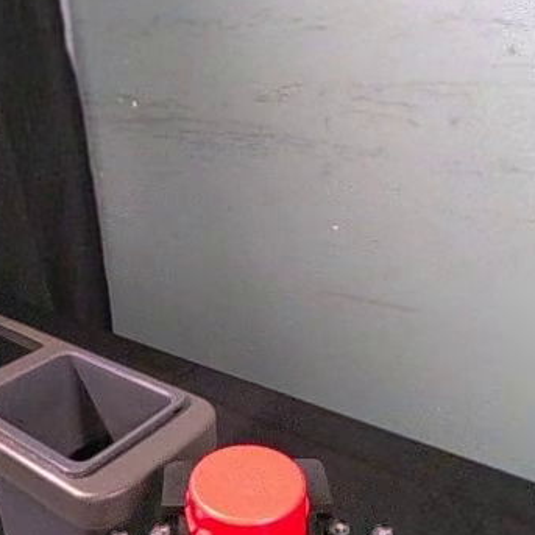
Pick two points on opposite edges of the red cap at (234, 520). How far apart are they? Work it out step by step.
True size ≈ 2.5 cm
Edge pixels: (187, 520), (306, 520)
Apparent size = 306 - 187 = 119 px
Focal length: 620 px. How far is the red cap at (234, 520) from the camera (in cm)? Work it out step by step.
Depth = focal length · true size / apparent size = 620 · 2.5 / 119 = 13.0 cm
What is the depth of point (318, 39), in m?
0.700
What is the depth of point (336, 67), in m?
0.698
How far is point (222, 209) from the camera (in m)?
0.859
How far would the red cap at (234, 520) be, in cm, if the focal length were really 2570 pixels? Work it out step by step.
Depth = focal length · true size / apparent size = 2570 · 2.5 / 119 = 54.0 cm
